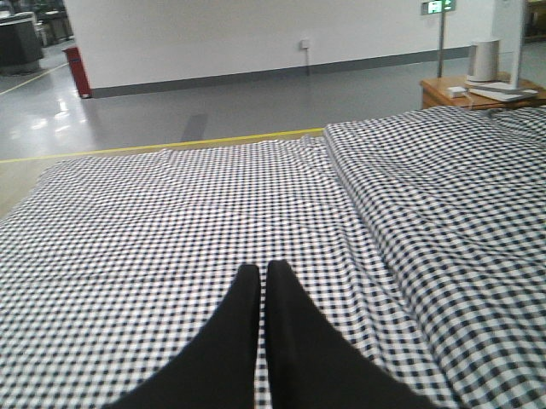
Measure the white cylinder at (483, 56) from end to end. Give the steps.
Real size ≈ 17.6 cm
Edges: (482, 81), (484, 39)
Size in the image = √((484 − 482)² + (81 − 39)²) = 42 px
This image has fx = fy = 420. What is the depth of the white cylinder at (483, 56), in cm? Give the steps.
Distance = focal length × real size / size in the image = 420 × 17.6 / 42 = 176.0 cm
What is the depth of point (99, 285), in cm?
87.6
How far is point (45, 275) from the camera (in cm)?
93.2
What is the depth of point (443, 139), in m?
1.158
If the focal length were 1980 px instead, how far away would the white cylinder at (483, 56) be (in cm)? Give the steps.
Distance = focal length × real size / size in the image = 1980 × 17.6 / 42 = 829.7 cm
